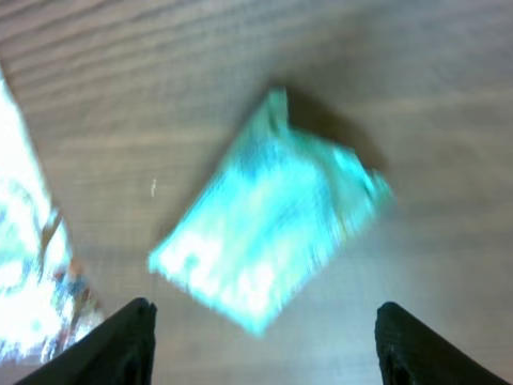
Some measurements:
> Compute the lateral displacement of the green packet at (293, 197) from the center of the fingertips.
0.3in right
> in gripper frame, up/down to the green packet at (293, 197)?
0.2in up
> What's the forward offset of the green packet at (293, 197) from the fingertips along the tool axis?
About 2.6in
